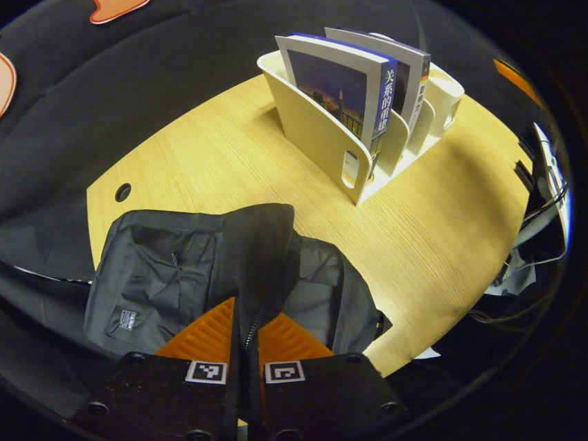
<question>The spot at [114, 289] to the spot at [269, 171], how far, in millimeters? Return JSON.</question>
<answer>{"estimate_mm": 352}</answer>
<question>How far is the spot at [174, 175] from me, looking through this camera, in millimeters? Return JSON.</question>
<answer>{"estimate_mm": 415}</answer>
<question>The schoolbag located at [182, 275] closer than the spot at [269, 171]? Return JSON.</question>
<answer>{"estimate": true}</answer>
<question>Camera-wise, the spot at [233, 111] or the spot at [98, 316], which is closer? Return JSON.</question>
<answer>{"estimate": "spot at [98, 316]"}</answer>
